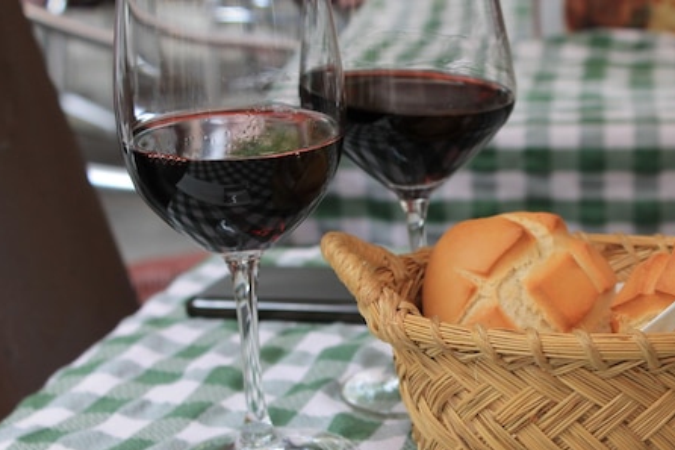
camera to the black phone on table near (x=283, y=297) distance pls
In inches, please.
~43 inches.
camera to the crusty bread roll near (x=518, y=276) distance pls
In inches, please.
~32 inches.
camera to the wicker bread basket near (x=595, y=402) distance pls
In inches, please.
~29 inches.
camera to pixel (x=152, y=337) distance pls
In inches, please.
~42 inches.
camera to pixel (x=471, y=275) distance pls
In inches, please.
~32 inches.
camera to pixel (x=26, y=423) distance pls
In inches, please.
~37 inches.
